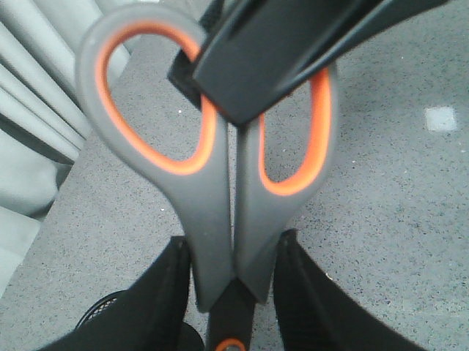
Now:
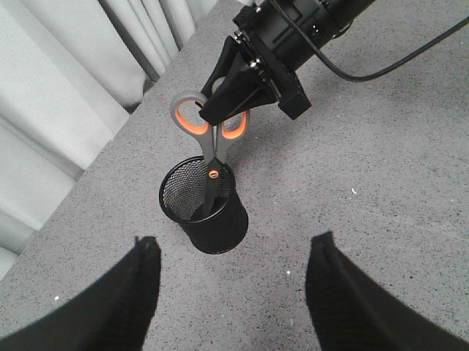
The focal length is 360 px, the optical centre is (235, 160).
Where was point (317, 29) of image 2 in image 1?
moved
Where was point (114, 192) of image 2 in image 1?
[29, 342]
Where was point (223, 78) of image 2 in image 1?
moved
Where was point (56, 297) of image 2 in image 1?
out of view
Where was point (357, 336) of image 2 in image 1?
on the gripper
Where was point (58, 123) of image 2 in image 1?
out of view
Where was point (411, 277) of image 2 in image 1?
out of view
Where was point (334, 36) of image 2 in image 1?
moved
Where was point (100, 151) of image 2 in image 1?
[6, 284]
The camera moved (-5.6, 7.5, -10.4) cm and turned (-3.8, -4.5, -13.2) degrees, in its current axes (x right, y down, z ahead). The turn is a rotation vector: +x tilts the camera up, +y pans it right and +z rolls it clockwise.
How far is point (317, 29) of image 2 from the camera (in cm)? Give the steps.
Match in image 1: it moved, so can't triangulate
Depth: about 28.7 cm
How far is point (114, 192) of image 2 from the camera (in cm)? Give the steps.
Match in image 1: (29, 342)
Lens distortion: small
Corrected for the turn = (29, 342) rotated by (3.8, 4.5, 13.2) degrees = (39, 262)
Disparity in x = 39 - 114 = -75 px
Pixels from centre = 39 - 235 = -196 px
Depth = (focal length * move right - pixels from centre * move ahead) / disparity = (360 * (-5.6) - (-196) * (-10.4)) / (-75) = (-2016 - 2038.4) / (-75) = -4054.4 / (-75) = 54.1 cm
